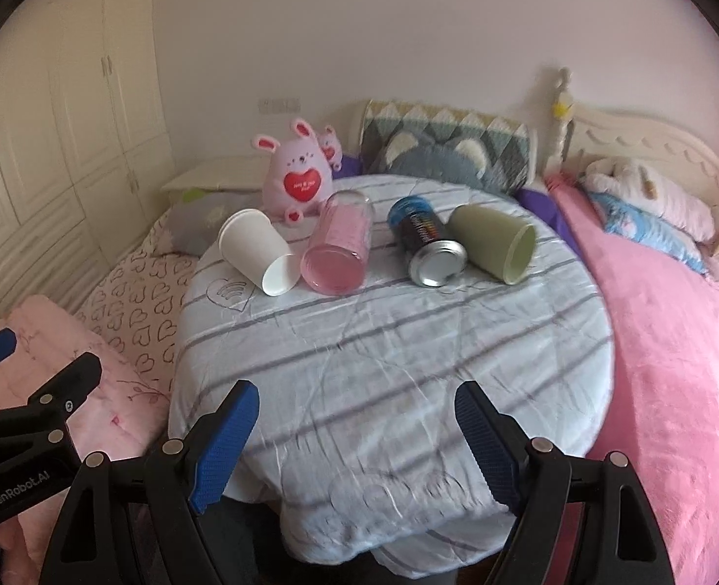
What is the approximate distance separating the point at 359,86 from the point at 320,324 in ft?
4.200

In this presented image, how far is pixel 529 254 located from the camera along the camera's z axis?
33.5cm

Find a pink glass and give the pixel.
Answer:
(338, 246)

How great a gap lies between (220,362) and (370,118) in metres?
1.137

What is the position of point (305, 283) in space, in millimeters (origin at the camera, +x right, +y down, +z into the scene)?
(-61, -10, 336)

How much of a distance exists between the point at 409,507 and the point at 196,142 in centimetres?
211.4

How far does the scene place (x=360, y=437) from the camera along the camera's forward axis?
0.206 metres

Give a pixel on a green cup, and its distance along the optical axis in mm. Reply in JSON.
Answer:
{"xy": [496, 246], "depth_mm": 308}

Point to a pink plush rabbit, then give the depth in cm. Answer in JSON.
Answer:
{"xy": [298, 177], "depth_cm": 41.8}

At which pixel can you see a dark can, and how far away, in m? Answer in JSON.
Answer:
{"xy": [426, 245], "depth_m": 0.299}

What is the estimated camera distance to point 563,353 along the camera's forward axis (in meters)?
0.252

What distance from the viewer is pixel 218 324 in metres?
0.291

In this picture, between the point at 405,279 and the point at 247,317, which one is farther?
the point at 405,279

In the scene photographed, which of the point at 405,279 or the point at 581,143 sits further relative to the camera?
the point at 581,143

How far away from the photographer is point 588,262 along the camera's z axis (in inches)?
25.37

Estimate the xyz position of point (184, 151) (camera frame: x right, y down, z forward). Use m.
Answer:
(-1.192, -0.981, 1.657)

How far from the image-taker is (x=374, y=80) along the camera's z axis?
3.605 ft

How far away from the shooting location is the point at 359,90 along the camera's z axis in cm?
115.2

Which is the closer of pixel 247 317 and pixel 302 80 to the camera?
pixel 247 317

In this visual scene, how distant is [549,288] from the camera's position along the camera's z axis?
1.073 ft

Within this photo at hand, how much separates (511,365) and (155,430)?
67.3 cm
